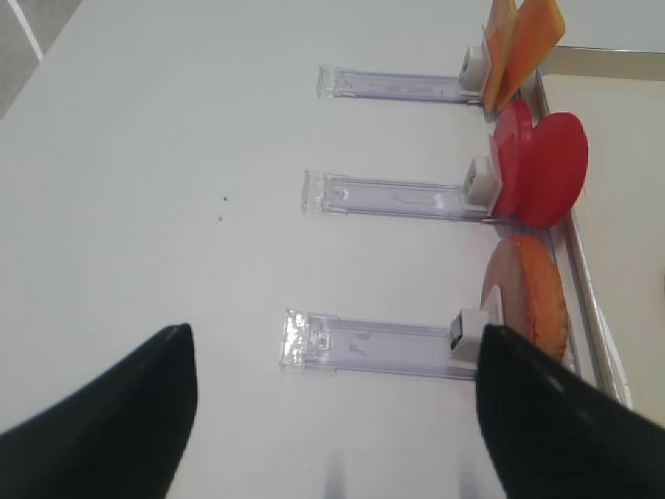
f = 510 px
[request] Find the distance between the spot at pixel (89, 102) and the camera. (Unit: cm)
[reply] I'd estimate 43.3 cm.
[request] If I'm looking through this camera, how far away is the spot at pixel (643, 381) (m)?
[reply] About 0.298 m from the camera.
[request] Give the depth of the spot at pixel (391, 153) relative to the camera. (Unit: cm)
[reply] About 40.4 cm.
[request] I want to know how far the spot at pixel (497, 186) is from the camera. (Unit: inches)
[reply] The spot at pixel (497, 186) sits about 13.1 in away.
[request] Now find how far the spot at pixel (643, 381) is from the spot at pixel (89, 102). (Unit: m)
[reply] ~0.453 m
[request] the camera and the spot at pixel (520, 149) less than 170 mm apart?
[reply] no
